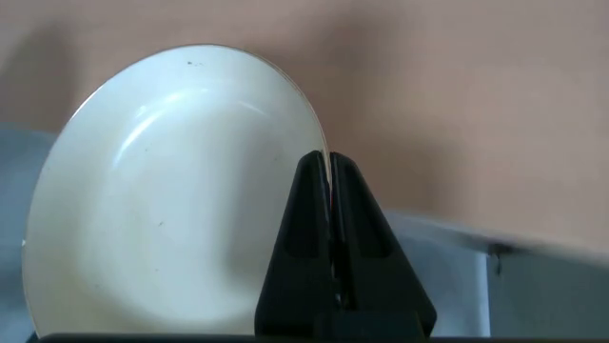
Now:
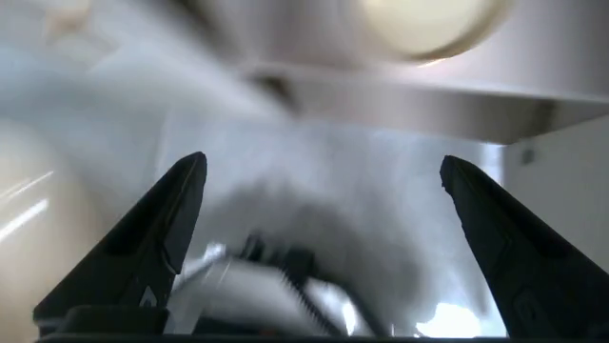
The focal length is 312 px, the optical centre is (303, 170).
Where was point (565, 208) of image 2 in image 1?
[527, 294]
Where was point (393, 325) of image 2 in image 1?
out of view
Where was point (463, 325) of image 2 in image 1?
out of view
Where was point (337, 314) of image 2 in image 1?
out of view
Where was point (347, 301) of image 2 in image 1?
out of view
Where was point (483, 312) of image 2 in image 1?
out of view
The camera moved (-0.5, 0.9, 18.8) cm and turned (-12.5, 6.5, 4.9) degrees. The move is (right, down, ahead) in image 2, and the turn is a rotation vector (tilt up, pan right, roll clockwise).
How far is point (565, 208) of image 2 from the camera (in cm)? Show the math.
Same point in image 1: (527, 294)
Lens distortion: small
Corrected for the turn = (527, 294) rotated by (12.5, -6.5, -4.9) degrees = (473, 199)
Disparity in x = 473 − 565 = -92 px
Pixels from centre = 473 − 303 = 170 px
Depth = (focal length × move right − pixels from centre × move ahead) / disparity = (312 × (-0.5) − 170 × 18.8) / (-92) = (-156 − 3196) / (-92) = -3352 / (-92) = 36.4 cm
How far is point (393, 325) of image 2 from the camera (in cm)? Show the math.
Same point in image 1: out of view, so can't triangulate
Depth by eye ≈ 72.0 cm
